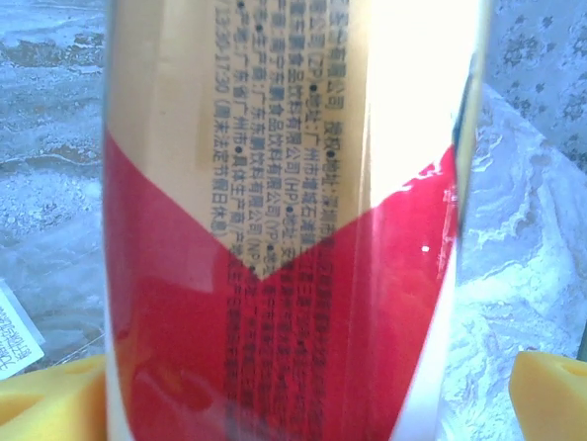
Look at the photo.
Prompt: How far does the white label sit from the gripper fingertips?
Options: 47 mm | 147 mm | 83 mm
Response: 147 mm

